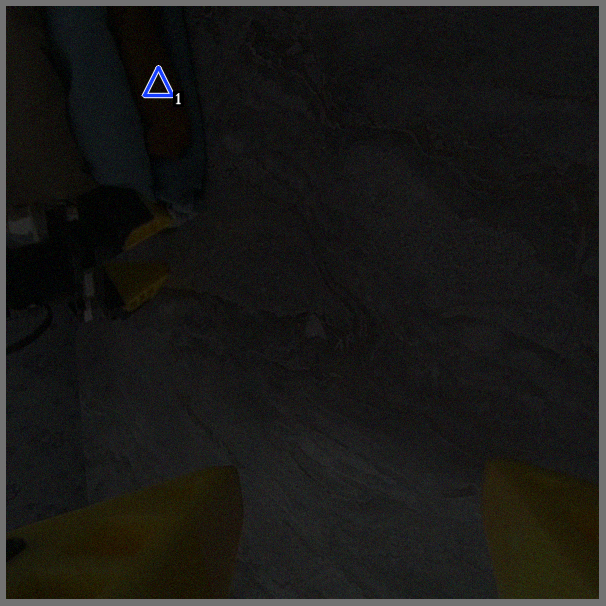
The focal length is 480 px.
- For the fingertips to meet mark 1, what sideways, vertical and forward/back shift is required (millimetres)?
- Left by 168 mm, then up by 70 mm, then forward by 380 mm
